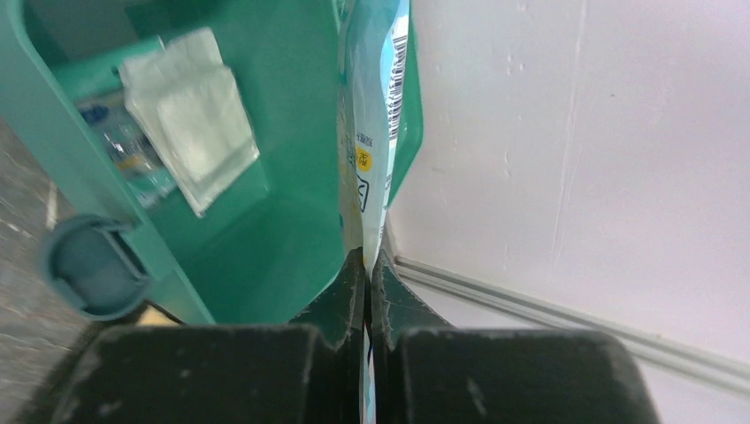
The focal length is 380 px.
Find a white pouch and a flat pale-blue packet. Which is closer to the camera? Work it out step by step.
White pouch: pixel (190, 115), depth ≈ 26.1 cm
Flat pale-blue packet: pixel (376, 106), depth ≈ 9.8 cm
Compare the depths: 9.8 < 26.1
Answer: flat pale-blue packet
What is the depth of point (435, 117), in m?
0.456
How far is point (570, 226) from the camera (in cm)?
45.7
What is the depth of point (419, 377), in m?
0.031
